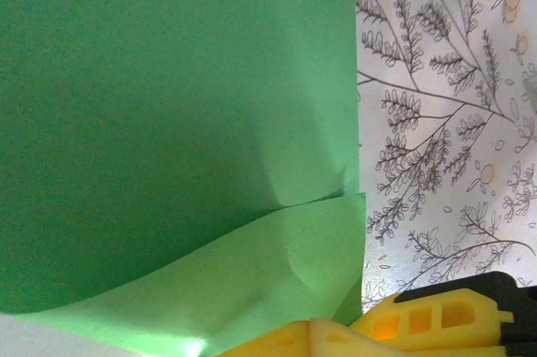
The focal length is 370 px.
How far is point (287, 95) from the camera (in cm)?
9.9
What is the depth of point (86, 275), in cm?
8.1
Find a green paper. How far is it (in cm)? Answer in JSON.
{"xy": [288, 267], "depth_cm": 10.9}
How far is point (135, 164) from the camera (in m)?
0.082
